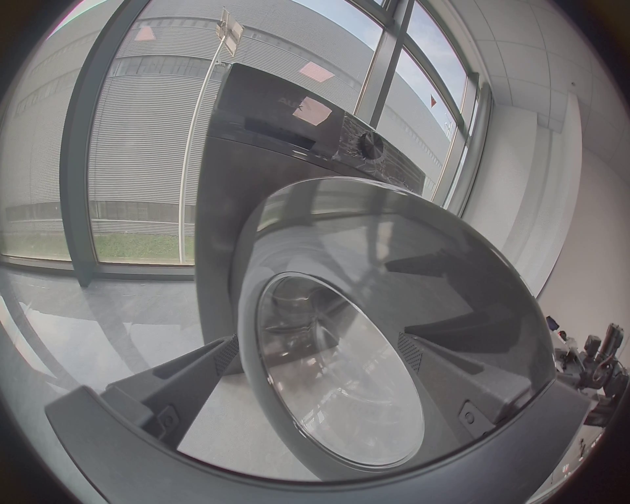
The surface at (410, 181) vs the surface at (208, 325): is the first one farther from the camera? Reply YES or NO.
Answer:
YES
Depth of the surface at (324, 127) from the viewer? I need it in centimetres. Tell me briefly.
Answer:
25.2 cm, roughly.
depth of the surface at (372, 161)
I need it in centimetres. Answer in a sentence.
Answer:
It's about 33.0 cm away.
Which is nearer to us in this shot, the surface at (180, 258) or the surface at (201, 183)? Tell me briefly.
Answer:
The surface at (201, 183), I think.
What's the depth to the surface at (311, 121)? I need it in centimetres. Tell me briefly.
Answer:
About 23.8 cm from the camera.
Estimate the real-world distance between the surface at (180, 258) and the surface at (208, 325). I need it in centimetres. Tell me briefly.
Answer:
Looks like 70.1 cm.
